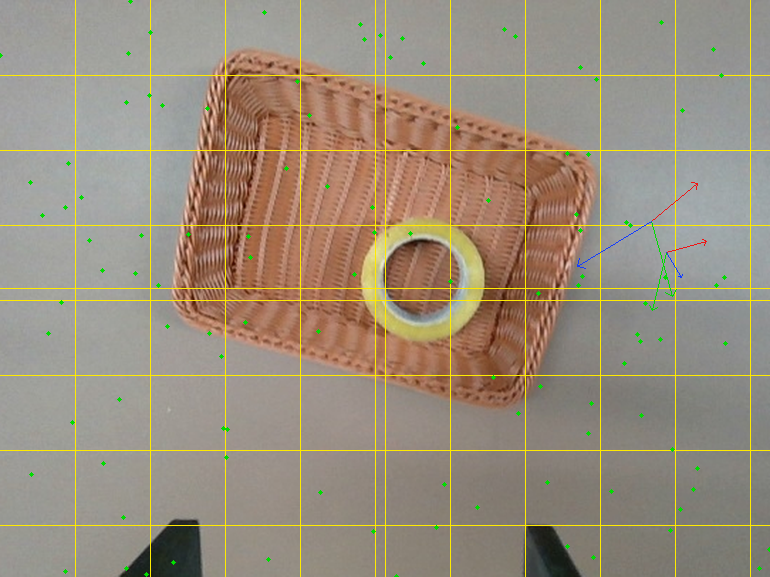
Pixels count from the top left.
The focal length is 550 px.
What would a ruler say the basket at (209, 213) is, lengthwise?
346 mm
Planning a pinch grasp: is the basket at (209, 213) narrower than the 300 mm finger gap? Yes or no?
Yes
